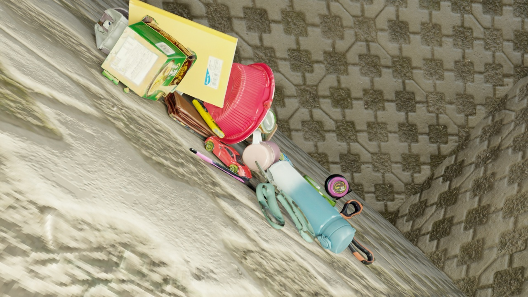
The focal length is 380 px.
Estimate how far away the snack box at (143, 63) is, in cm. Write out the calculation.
Opposite edges: (118, 38), (178, 85)
Physical span across the line of sight ≈ 12.6 cm
Apparent span = √((178 - 118)² + (85 - 38)²) = 76 px
Distance from the camera = focal length · physical span / apparent span = 380 · 12.6 / 76 = 63.0 cm
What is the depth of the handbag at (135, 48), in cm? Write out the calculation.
Opposite edges: (94, 30), (174, 88)
Physical span across the line of sight ≈ 21.4 cm
Apparent span = √((174 - 94)² + (88 - 30)²) = 99 px
Distance from the camera = focal length · physical span / apparent span = 380 · 21.4 / 99 = 82.1 cm
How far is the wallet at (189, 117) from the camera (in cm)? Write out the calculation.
Opposite edges: (166, 95), (213, 135)
Physical span across the line of sight ≈ 12.0 cm
Apparent span = √((213 - 166)² + (135 - 95)²) = 62 px
Distance from the camera = focal length · physical span / apparent span = 380 · 12.0 / 62 = 73.5 cm
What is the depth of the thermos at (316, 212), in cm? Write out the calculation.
Opposite edges: (270, 166), (347, 247)
Physical span across the line of sight ≈ 21.8 cm
Apparent span = √((347 - 270)² + (247 - 166)²) = 112 px
Distance from the camera = focal length · physical span / apparent span = 380 · 21.8 / 112 = 74.0 cm
